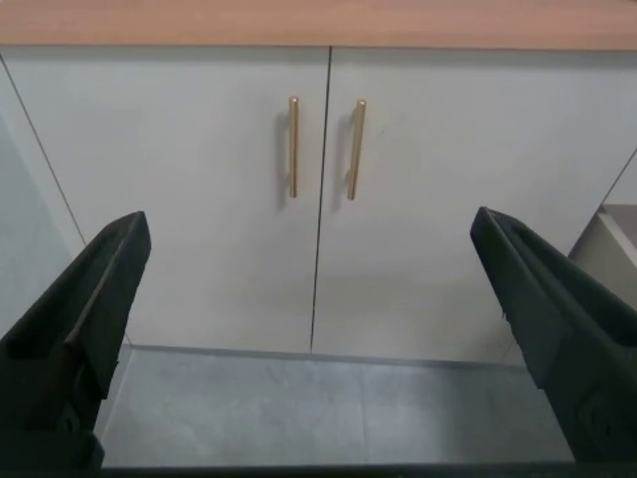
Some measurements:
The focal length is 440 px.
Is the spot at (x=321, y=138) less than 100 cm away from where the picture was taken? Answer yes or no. yes
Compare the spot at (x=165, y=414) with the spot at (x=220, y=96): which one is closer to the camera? the spot at (x=220, y=96)
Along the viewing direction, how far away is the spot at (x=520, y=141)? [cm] 60.8 cm
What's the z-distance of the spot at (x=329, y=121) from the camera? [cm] 58.5 cm
